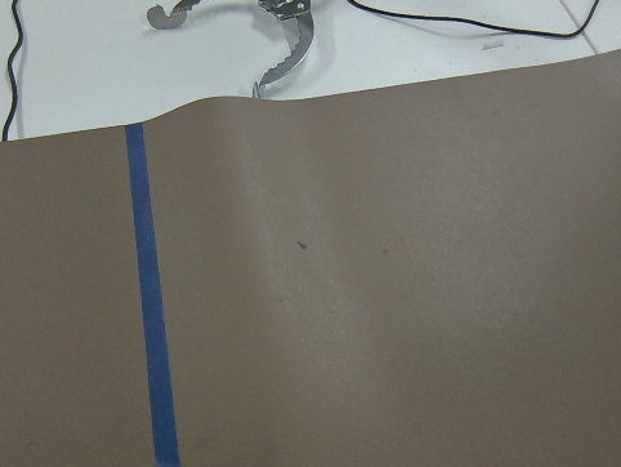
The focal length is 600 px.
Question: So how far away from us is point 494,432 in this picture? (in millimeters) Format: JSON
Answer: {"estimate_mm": 263}

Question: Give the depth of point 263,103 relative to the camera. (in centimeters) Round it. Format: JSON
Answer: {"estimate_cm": 37}

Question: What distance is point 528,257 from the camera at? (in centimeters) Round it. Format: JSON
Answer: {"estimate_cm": 31}

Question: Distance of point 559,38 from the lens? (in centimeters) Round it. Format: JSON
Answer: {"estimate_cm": 57}

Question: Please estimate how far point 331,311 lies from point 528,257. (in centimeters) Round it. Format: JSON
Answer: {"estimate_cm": 11}

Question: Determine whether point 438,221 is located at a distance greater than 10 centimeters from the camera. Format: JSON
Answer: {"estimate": true}

